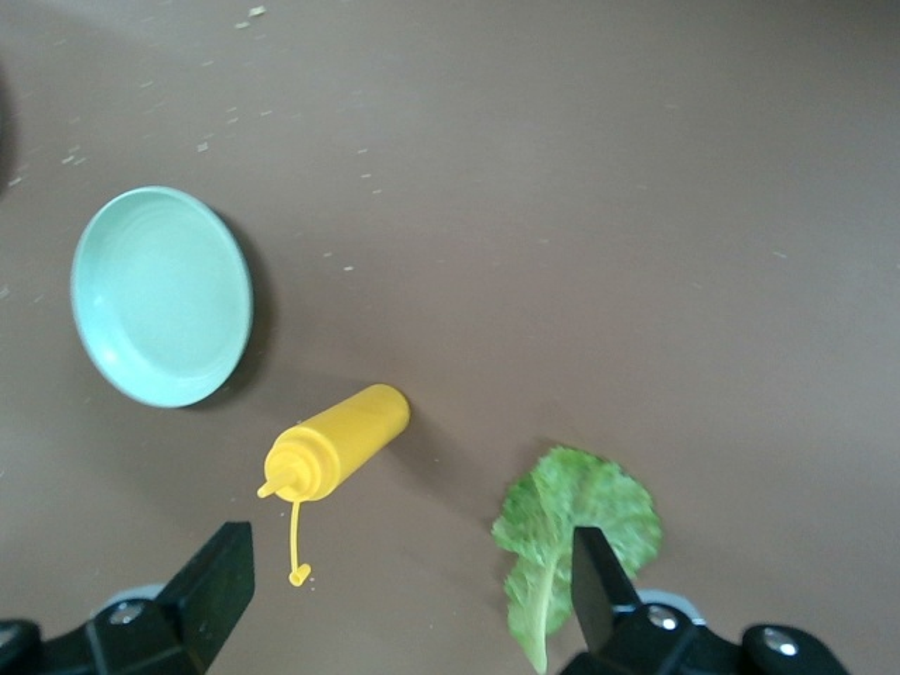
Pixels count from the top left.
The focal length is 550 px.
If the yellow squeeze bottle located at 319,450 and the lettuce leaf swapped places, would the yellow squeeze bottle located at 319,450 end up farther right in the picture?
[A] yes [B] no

A

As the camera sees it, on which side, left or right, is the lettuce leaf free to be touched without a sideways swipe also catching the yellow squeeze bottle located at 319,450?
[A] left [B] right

B

